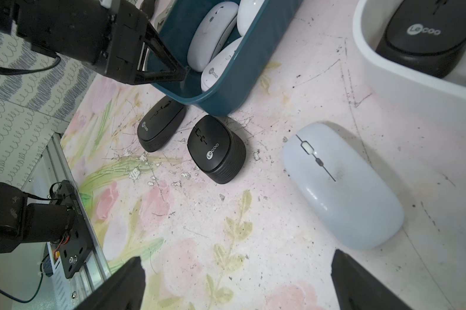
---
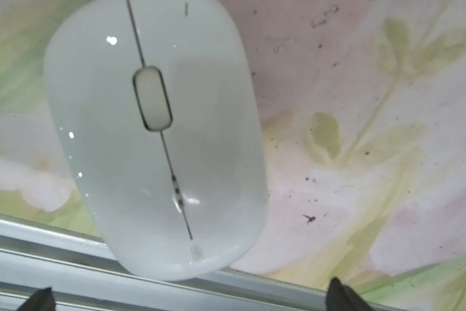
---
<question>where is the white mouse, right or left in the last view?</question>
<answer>left</answer>
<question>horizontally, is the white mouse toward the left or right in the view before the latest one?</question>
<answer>right</answer>
